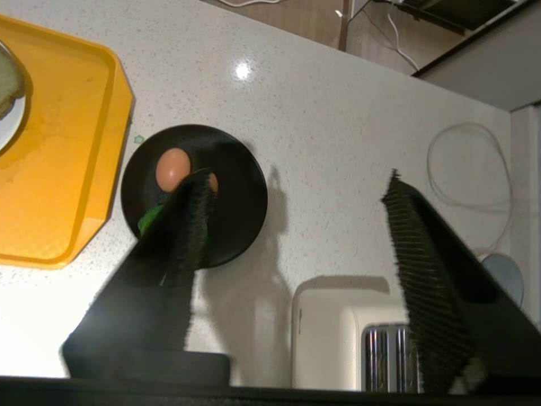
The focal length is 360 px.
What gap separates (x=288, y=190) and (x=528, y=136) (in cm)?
54.1

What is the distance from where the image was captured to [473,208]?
0.71 meters

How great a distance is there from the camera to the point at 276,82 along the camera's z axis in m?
0.58

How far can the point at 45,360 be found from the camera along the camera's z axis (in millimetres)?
427

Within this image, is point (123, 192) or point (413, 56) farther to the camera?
point (413, 56)

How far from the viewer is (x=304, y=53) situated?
0.61 m

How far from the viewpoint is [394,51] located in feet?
6.02

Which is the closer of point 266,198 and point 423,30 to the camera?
point 266,198

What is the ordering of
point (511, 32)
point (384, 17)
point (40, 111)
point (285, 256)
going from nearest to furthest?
point (40, 111)
point (285, 256)
point (511, 32)
point (384, 17)

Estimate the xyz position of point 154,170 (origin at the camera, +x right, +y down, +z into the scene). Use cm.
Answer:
(-15.7, -4.4, 48.8)

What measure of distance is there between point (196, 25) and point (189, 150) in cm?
20.0

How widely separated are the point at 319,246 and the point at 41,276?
0.38 metres

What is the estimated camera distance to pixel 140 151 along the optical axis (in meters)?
0.48

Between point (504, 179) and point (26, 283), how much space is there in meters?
0.85

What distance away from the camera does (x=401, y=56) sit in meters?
1.85

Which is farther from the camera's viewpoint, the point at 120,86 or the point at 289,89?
the point at 289,89

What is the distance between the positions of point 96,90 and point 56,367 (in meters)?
0.35

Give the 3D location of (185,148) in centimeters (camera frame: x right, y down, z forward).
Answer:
(-11.9, -7.6, 50.4)

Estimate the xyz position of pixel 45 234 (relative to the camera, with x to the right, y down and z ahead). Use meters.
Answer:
(-0.277, 0.039, 0.440)

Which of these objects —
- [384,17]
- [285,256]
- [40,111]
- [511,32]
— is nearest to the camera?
[40,111]

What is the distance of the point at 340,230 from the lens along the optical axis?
0.59 meters

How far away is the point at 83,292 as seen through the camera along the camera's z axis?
1.476 ft

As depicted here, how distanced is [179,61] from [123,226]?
0.25 metres
